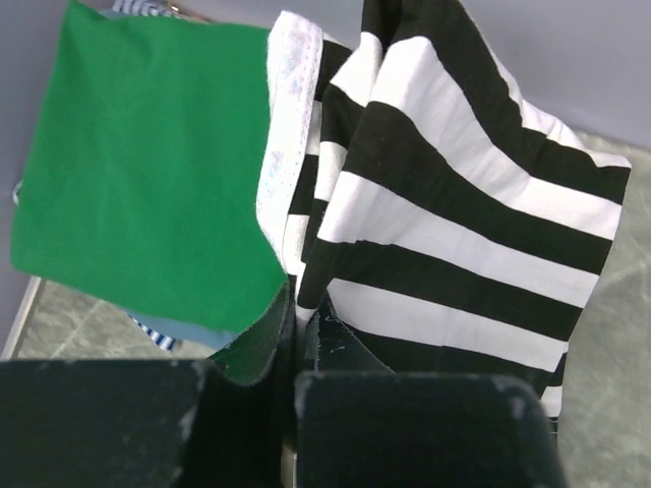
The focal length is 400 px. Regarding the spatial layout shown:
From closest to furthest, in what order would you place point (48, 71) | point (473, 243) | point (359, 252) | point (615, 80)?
point (359, 252)
point (473, 243)
point (615, 80)
point (48, 71)

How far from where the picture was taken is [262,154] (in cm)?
22.3

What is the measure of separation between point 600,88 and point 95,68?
307 millimetres

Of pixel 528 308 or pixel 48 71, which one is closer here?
pixel 528 308

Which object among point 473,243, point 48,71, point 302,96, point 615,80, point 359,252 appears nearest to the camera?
point 302,96

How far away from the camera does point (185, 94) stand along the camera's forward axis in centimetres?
23.9

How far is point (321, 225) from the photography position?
0.417ft

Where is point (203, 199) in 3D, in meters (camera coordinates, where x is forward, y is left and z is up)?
(0.230, 0.069, 0.027)

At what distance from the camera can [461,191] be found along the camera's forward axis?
6.57 inches

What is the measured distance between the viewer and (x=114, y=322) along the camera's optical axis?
12.15 inches

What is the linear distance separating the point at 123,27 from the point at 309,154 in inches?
8.20

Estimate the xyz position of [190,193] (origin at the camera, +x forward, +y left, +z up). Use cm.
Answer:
(23.2, 7.8, 3.1)

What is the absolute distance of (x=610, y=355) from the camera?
0.230 meters

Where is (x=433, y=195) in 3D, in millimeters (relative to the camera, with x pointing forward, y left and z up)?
(158, -43, 20)

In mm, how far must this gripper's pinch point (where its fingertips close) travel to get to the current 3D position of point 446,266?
63

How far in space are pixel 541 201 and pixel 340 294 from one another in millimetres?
114

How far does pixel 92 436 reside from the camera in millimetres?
30

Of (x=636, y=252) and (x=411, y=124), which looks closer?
(x=411, y=124)

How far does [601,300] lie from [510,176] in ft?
0.374

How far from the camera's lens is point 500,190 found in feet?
0.593

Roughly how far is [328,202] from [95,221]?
7.21 inches

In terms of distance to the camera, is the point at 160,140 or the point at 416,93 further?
the point at 160,140

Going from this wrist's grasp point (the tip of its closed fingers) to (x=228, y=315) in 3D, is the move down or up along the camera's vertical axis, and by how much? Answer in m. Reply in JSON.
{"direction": "down", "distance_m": 0.022}

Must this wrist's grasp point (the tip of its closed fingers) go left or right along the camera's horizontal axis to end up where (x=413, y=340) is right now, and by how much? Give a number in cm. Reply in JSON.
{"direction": "right", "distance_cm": 4.5}

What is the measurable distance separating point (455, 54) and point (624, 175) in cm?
12.7

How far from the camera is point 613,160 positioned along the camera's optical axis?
0.202 meters

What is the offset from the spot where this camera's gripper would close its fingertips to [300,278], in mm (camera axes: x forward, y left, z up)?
(-22, 2, 8)
